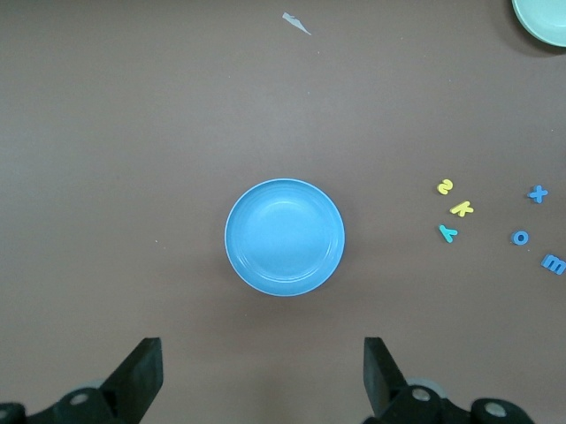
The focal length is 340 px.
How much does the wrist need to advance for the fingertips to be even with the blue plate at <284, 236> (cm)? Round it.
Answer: 42cm in the pointing direction.
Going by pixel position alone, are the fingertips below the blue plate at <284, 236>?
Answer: Yes.
